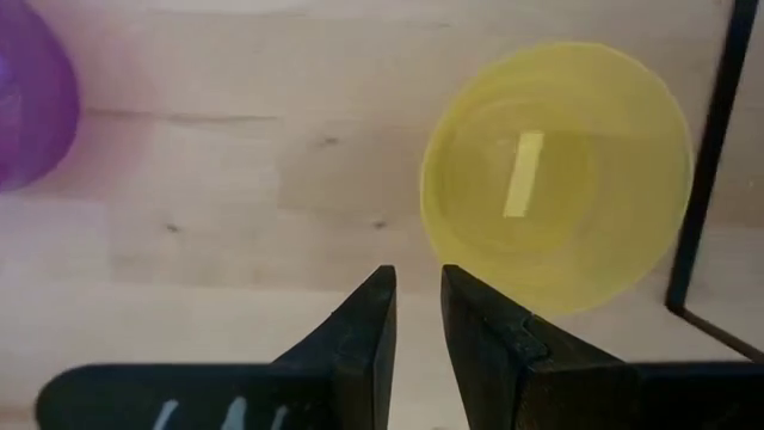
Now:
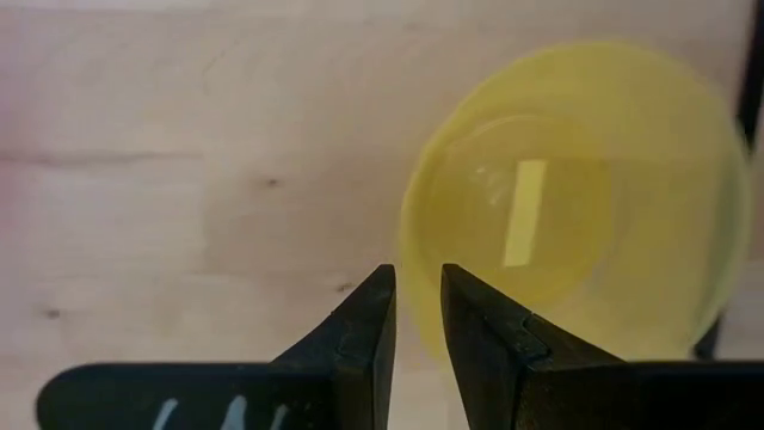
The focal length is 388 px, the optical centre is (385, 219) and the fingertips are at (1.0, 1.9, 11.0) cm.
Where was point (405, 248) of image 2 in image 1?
[427, 201]
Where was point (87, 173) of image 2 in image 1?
[200, 129]
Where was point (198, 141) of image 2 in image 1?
[278, 109]
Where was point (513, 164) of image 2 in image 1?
[517, 134]
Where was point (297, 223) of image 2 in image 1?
[347, 174]
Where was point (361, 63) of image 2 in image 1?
[398, 54]
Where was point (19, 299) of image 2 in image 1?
[152, 216]
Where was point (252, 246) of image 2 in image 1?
[313, 189]
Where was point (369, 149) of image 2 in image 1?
[402, 120]
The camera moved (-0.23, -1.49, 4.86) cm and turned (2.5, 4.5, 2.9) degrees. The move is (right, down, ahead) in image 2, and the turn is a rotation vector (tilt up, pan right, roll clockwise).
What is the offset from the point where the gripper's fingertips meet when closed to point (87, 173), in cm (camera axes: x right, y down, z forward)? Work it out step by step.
Match in image 1: (200, 129)
Lens distortion: small
With the camera's turn undone = (200, 129) rotated by (-2.5, -4.5, -2.9) degrees = (159, 154)
Disparity in x = 159 - 87 = 72 px
Pixels from centre = 159 - 385 = -226 px
Depth = (focal length * move right - pixels from centre * move ahead) / disparity = (388 * (-0.23) - (-226) * 4.86) / 72 = (-89.24 - (-1098.36)) / 72 = 1009.12 / 72 = 14.0 cm
Right of the camera: about -10.9 cm
Down from the camera: about -1.7 cm
Offset = (right, down, depth) - fingertips = (-10.9, -1.7, 14.0) - (1.0, 1.9, 11.0) = (-11.9, -3.6, 3.0) cm
Between the fingers? no
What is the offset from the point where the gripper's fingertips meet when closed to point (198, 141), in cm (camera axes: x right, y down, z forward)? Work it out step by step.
Match in image 1: (278, 109)
Lens distortion: small
With the camera's turn undone = (278, 109) rotated by (-2.5, -4.5, -2.9) degrees = (241, 131)
Disparity in x = 241 - 198 = 43 px
Pixels from centre = 241 - 385 = -144 px
Depth = (focal length * move right - pixels from centre * move ahead) / disparity = (388 * (-0.23) - (-144) * 4.86) / 43 = (-89.24 - (-699.84)) / 43 = 610.6 / 43 = 14.2 cm
Right of the camera = (x - centre x) * depth / focal length = (198 - 385) * 14.2 / 388 = -6.8 cm
Down from the camera = (y - centre y) * depth / focal length = (141 - 219) * 14.2 / 388 = -2.9 cm
Offset = (right, down, depth) - fingertips = (-6.8, -2.9, 14.2) - (1.0, 1.9, 11.0) = (-7.8, -4.8, 3.2) cm
Between the fingers? no
